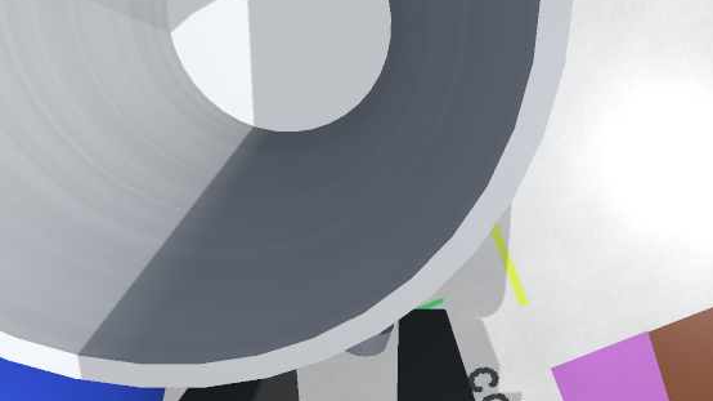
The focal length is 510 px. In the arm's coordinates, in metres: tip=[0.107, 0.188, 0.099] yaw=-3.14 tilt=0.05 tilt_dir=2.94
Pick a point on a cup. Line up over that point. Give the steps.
Cup: at (255, 157)
Going straight down, the gripper lands at: (359, 251)
Error right in the picture ~ -0.020 m
Error up in the picture ~ 0.030 m
Picture right, in the arm's axes = (cos(yaw), sin(yaw)) = (cos(-3.14), sin(-3.14)) = (-1.000, -0.002)
Picture up, in the arm's axes = (-sin(yaw), cos(yaw)) = (0.002, -1.000)
Move = error right * picture right + error up * picture up = -0.020 * (-1.000, -0.002) + 0.030 * (0.002, -1.000) = (0.020, -0.030) m
New position = tip + move = (0.107, 0.188) + (0.020, -0.030) = (0.127, 0.158) m
Distance to move = sqrt(0.020**2 + (-0.030)**2) = 0.036 m
Lined up before the move (within 0.02 m)? 0.036 >= 0.02, so no
